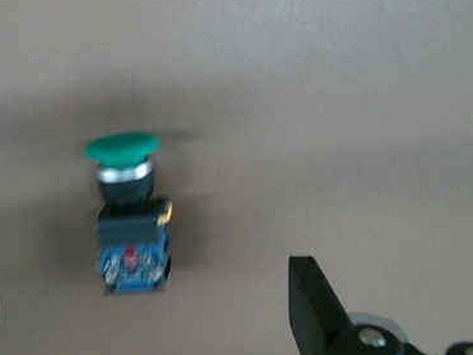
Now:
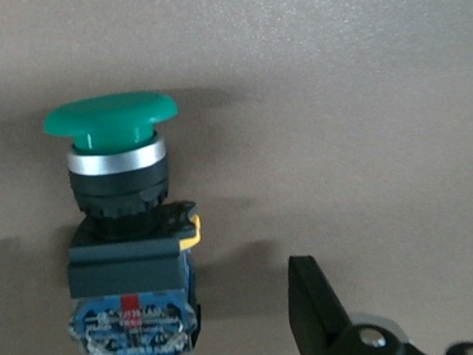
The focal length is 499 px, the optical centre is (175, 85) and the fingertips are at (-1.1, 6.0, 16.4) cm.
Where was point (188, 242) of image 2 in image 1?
[163, 219]
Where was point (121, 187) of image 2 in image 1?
[126, 189]
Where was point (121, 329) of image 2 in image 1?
[125, 267]
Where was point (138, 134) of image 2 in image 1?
[136, 159]
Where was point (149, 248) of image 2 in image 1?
[142, 222]
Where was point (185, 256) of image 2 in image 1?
[162, 227]
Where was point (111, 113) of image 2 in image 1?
[120, 148]
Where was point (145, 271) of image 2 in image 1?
[139, 234]
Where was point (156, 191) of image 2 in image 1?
[145, 191]
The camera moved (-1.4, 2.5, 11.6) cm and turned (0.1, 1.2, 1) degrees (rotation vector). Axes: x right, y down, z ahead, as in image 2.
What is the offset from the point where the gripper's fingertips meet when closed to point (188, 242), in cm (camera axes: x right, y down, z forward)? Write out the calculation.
In image 1: (163, 219)
Lens distortion: small
With the camera's turn undone = (163, 219) rotated by (-0.1, -1.2, -1) degrees = (155, 220)
Disparity in x = 155 − 188 = -33 px
Pixels from centre = 155 − 175 = -20 px
Depth = (focal length × move right − pixels from centre × move ahead) ÷ disparity = (499 × (-1.4) − (-20) × 11.6) ÷ (-33) = (-698.6 − (-232)) ÷ (-33) = -466.6 ÷ (-33) = 14.1 cm
Right of the camera = (x − centre x) × depth ÷ focal length = (188 − 175) × 14.1 ÷ 499 = 0.4 cm
Down from the camera = (y − centre y) × depth ÷ focal length = (242 − 85) × 14.1 ÷ 499 = 4.4 cm
From the fingertips = (right, down, depth) − fingertips = (0.4, 4.4, 14.1) − (-1.1, 6.0, 16.4) = (1.5, -1.6, -2.3) cm
Between the fingers? maybe
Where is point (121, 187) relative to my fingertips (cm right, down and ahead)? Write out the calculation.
In image 1: (126, 189)
Lens distortion: small
With the camera's turn undone = (126, 189) rotated by (-0.1, -1.2, -1) degrees = (117, 191)
Disparity in x = 117 − 121 = -4 px, too small to triangulate
Depth ≈ 14.4 cm
Right of the camera = (x − centre x) × depth ÷ focal length = (121 − 175) × 14.4 ÷ 499 = -1.6 cm
Down from the camera = (y − centre y) × depth ÷ focal length = (187 − 85) × 14.4 ÷ 499 = 2.9 cm
From the fingertips = (right, down, depth) − fingertips = (-1.6, 2.9, 14.4) − (-1.1, 6.0, 16.4) = (-0.5, -3.1, -2.0) cm
Between the fingers? no
